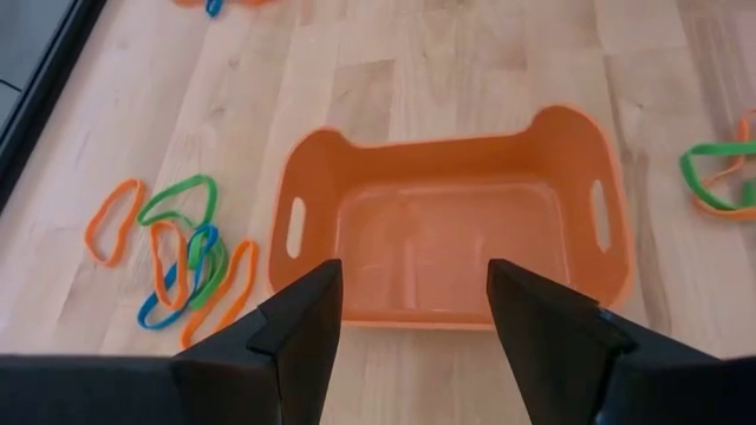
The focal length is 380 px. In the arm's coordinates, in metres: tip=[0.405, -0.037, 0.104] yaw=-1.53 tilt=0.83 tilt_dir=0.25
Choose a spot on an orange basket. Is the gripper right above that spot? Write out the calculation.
Orange basket: pixel (423, 208)
Spot straight below the gripper: (446, 340)
Offset right in the image ~ -0.008 m
Offset up in the image ~ 0.076 m
Image right, in the arm's axes = (cos(yaw), sin(yaw)) = (cos(-1.53), sin(-1.53)) = (0.041, -0.999)
Image up, in the arm's axes = (-sin(yaw), cos(yaw)) = (0.999, 0.041)
Move = offset right * image right + offset up * image up = -0.008 * (0.041, -0.999) + 0.076 * (0.999, 0.041) = (0.076, 0.011) m
New position = tip + move = (0.405, -0.037) + (0.076, 0.011) = (0.481, -0.026) m
Length of the move = sqrt(0.076**2 + 0.011**2) = 0.077 m
Lined up (within 0.02 m)? 0.077 >= 0.02, so no
